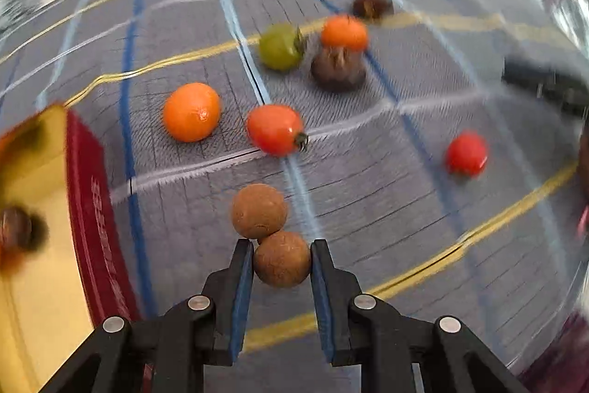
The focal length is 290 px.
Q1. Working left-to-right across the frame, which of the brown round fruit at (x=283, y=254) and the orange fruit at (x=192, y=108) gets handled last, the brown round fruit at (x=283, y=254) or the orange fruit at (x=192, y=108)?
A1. The brown round fruit

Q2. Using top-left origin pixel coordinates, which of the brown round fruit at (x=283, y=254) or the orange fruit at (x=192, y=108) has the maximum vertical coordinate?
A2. The brown round fruit

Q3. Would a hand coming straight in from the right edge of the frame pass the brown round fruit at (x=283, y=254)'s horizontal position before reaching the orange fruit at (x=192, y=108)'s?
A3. Yes

